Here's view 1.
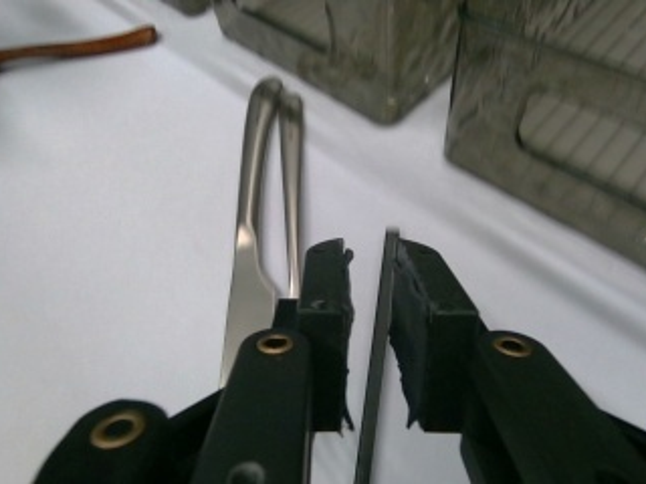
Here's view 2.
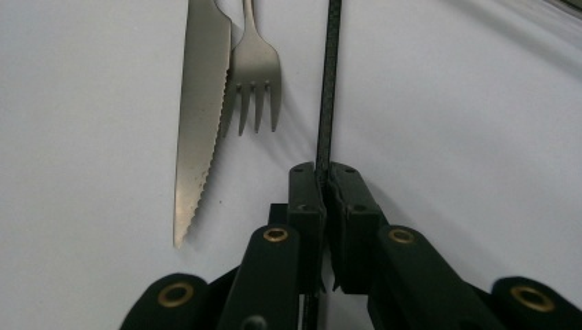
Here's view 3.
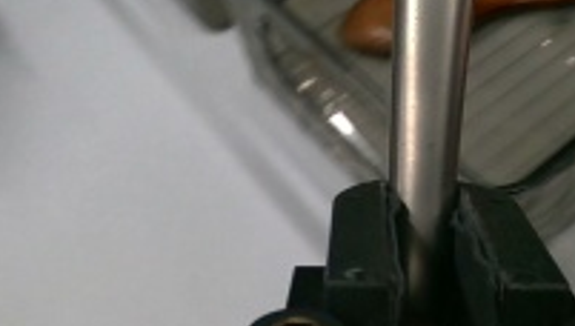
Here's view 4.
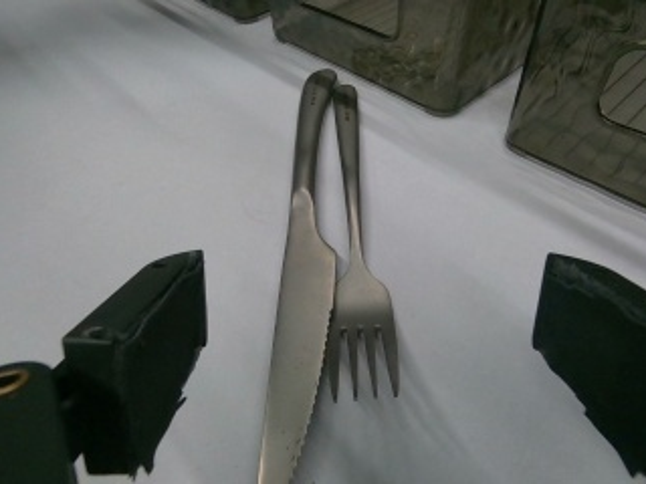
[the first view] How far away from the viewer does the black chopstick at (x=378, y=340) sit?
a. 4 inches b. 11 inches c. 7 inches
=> c.
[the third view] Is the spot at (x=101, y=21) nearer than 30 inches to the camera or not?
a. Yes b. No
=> a.
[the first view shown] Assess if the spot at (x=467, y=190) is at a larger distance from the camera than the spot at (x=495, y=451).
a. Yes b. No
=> a.
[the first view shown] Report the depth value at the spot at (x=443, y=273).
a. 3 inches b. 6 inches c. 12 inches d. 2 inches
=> a.
